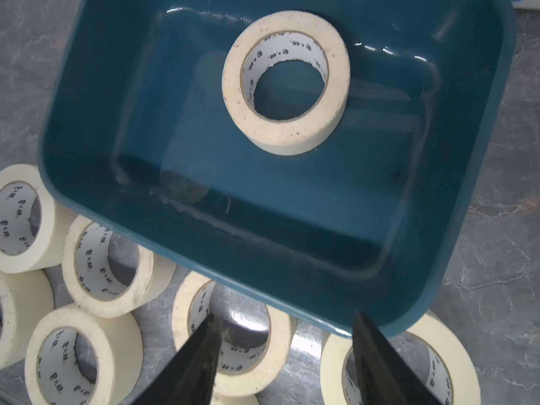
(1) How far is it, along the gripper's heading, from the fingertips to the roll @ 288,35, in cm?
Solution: Approx. 18cm.
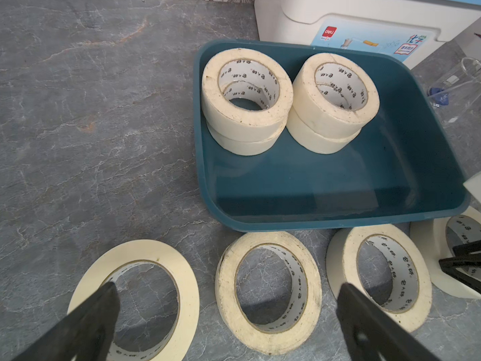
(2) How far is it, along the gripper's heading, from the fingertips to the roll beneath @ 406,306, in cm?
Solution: Approx. 10cm.
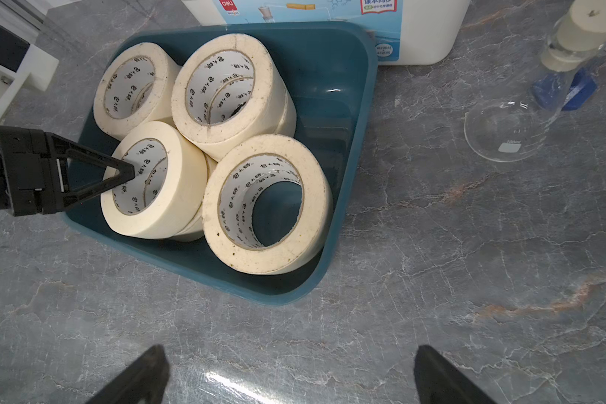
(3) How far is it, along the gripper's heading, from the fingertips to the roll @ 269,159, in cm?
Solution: Approx. 16cm.
